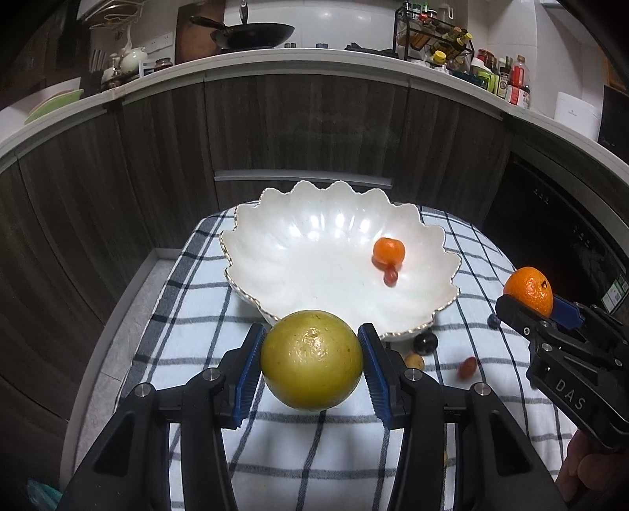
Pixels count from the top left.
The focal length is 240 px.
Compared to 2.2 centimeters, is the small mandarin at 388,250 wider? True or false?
True.
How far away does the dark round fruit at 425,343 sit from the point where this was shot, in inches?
Roughly 8.9 inches from the viewpoint.
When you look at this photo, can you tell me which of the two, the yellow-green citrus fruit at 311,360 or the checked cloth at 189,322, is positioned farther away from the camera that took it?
Probably the checked cloth.
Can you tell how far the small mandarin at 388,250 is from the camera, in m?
Approximately 0.303 meters.
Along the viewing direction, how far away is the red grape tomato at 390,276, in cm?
Approximately 29.5 centimeters.
